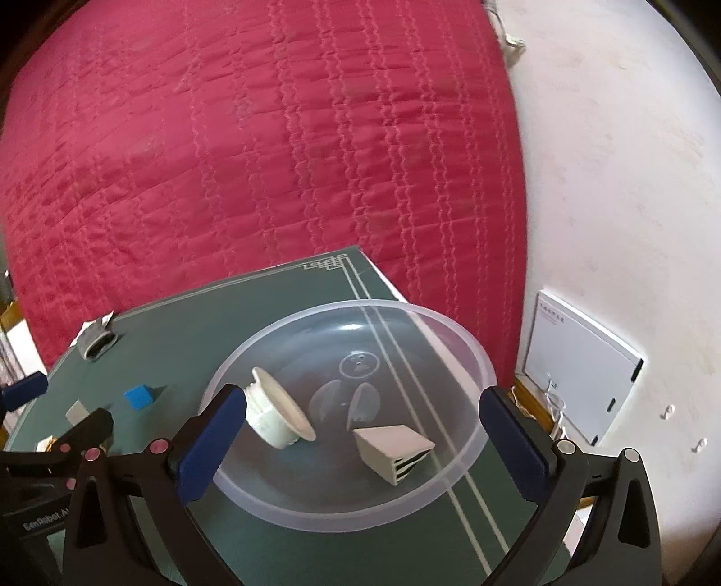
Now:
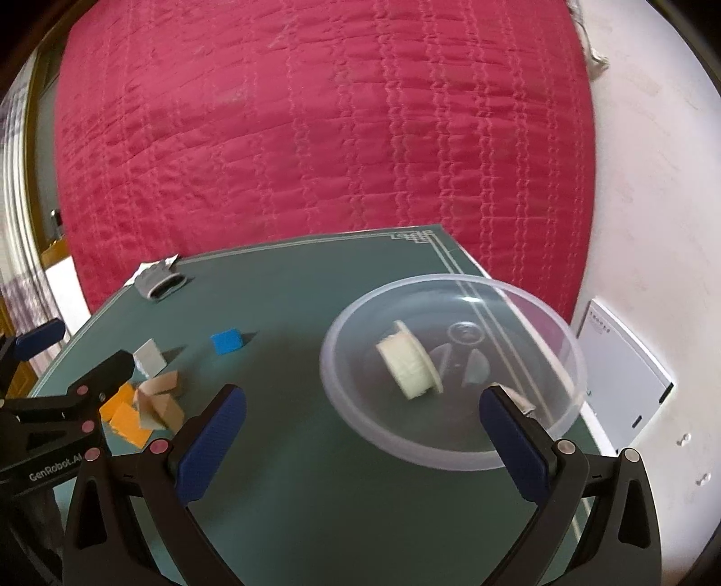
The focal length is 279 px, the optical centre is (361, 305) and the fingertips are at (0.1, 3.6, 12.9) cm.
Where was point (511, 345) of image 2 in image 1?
[411, 370]
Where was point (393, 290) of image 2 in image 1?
[279, 329]
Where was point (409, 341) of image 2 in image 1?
[265, 390]
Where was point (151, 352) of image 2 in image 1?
[79, 413]
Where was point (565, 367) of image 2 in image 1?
[477, 382]
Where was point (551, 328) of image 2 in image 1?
[456, 342]
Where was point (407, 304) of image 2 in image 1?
[296, 341]
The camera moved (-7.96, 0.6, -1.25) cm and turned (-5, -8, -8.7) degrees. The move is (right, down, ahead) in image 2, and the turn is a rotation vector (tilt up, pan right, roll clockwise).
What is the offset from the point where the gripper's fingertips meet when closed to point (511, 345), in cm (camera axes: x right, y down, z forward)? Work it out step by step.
In image 1: (411, 370)
Lens distortion: too large to triangulate
Estimated depth ≈ 24.6 cm
Right of the camera ≈ 14.9 cm
Down from the camera ≈ 4.0 cm
Offset = (right, down, depth) − fingertips = (14.9, 4.0, 24.6) − (0.1, 3.6, 12.9) = (14.8, 0.4, 11.7) cm
Between the fingers? no
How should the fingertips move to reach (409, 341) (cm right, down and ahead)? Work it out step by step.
In image 1: (265, 390)
Lens distortion: too large to triangulate
Estimated depth ≈ 18.8 cm
Right of the camera = (x − centre x) × depth / focal length = (409 − 361) × 18.8 / 279 = 3.2 cm
Down from the camera = (y − centre y) × depth / focal length = (341 − 305) × 18.8 / 279 = 2.4 cm
Offset = (right, down, depth) − fingertips = (3.2, 2.4, 18.8) − (0.1, 3.6, 12.9) = (3.1, -1.2, 5.9) cm
Between the fingers? no
